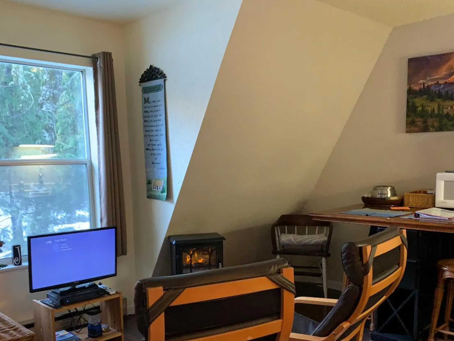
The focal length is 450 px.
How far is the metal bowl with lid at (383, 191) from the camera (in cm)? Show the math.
Edge pixels: (370, 192), (396, 192)
Physical size ~ 20.3 cm
Size in the image = 396 - 370 = 26 px
Distance from the camera = focal length * physical size / size in the image = 450 * 20.3 / 26 = 351.3 cm
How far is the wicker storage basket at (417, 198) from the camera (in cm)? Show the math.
Edge pixels: (403, 199), (435, 199)
Physical size ~ 24.3 cm
Size in the image = 435 - 403 = 32 px
Distance from the camera = focal length * physical size / size in the image = 450 * 24.3 / 32 = 341.7 cm
